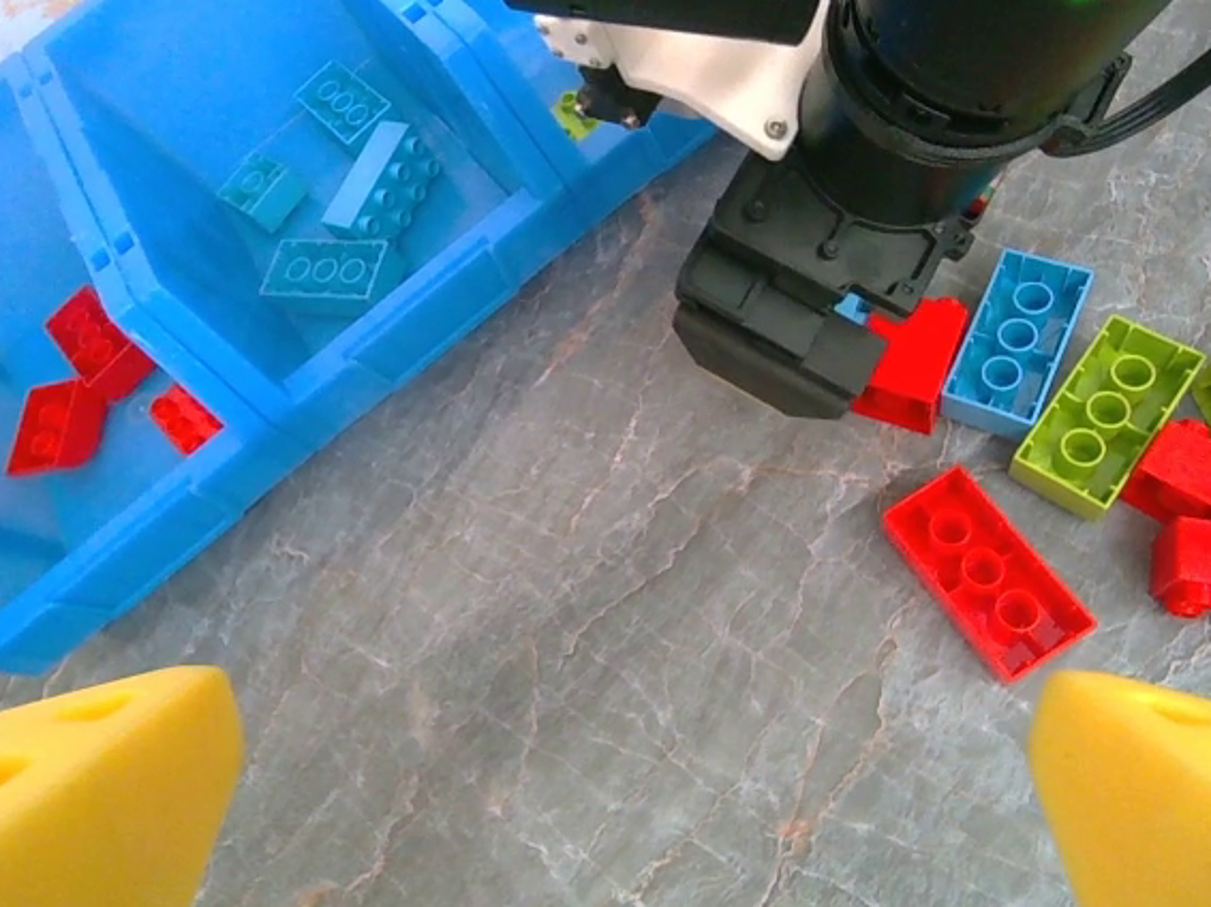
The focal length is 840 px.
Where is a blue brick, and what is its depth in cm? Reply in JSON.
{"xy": [1013, 349], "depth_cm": 28.9}
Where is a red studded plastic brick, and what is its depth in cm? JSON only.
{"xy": [989, 580], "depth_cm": 26.8}
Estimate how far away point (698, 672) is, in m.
0.302
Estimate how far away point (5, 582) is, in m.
0.359
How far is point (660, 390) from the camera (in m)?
0.353
